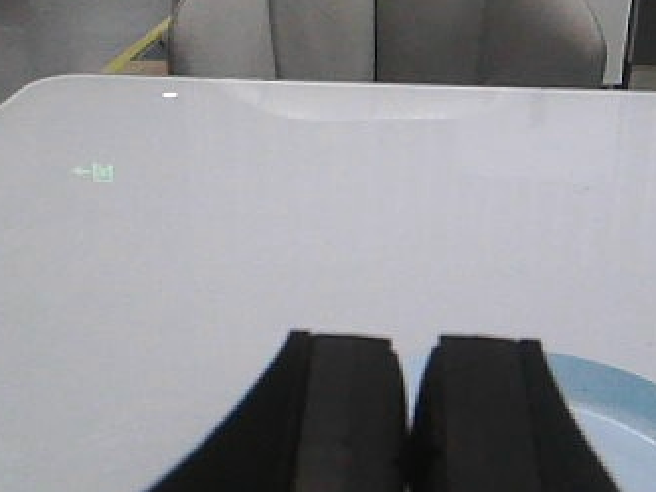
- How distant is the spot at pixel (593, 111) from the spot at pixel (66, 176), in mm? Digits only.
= 435
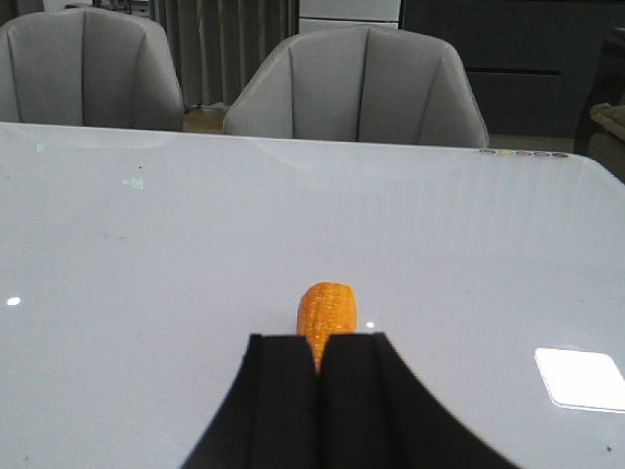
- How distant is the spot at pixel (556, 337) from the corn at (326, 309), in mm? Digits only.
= 193
